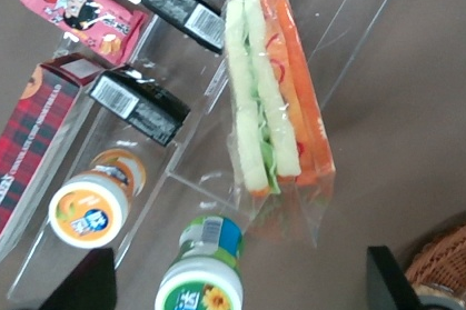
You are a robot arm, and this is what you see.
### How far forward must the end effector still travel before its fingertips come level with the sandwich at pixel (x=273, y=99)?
4.0 inches

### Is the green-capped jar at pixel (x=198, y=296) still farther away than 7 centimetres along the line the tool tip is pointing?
yes

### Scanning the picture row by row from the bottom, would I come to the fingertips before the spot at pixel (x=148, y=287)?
no

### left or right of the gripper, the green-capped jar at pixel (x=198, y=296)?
left

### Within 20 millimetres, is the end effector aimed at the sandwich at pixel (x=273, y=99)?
no

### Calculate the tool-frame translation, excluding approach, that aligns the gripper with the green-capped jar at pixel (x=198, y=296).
1.4 inches to the left; 3.2 inches down

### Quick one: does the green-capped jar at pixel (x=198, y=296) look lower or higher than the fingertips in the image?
lower

